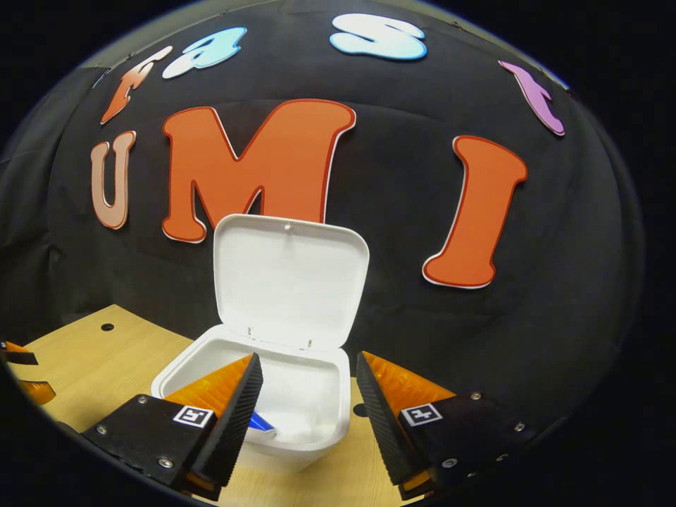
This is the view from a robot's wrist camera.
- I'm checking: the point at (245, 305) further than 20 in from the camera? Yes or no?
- no
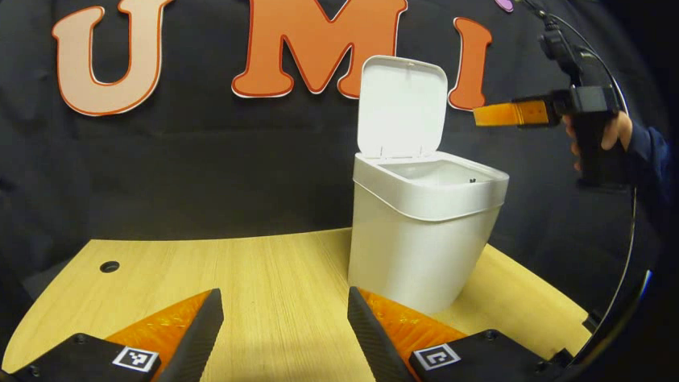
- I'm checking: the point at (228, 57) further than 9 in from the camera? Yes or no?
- yes
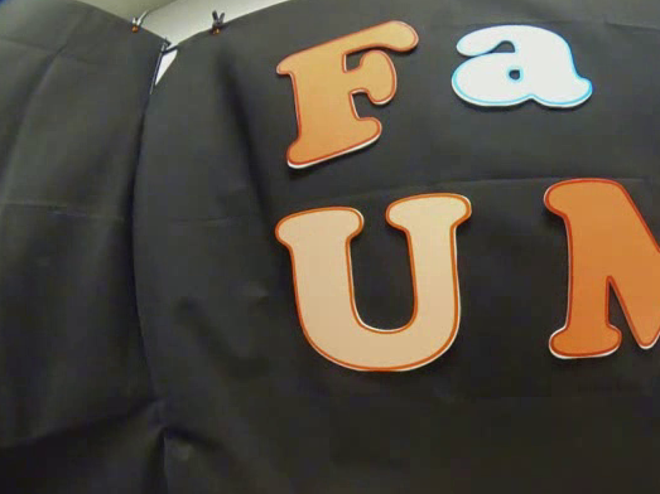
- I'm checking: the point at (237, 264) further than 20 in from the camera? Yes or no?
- yes
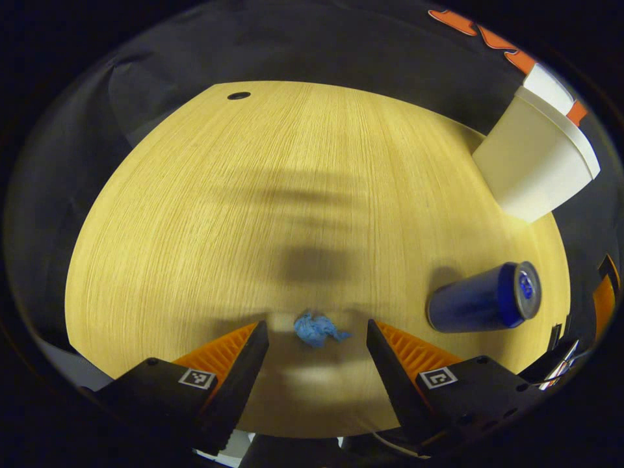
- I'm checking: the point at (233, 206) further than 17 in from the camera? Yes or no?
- no
